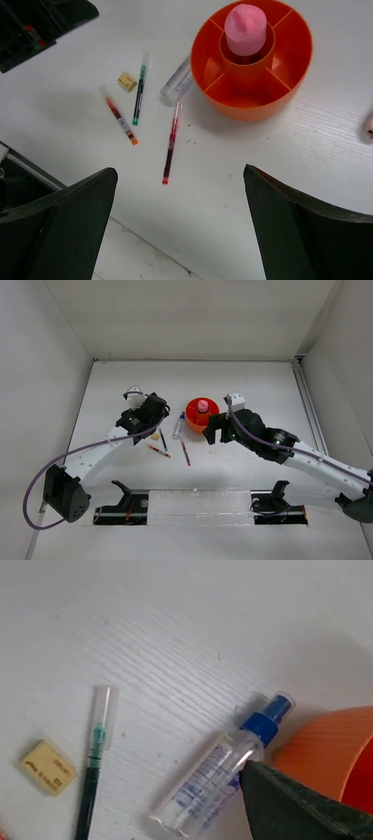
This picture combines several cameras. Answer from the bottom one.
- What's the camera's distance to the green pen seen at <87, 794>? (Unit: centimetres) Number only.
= 29
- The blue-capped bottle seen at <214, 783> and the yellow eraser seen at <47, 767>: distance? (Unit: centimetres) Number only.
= 12
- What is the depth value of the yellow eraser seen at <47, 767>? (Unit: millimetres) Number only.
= 270
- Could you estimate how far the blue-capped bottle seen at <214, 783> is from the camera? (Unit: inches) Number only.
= 13
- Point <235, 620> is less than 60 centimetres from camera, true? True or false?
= True.
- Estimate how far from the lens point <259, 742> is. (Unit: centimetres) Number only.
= 32
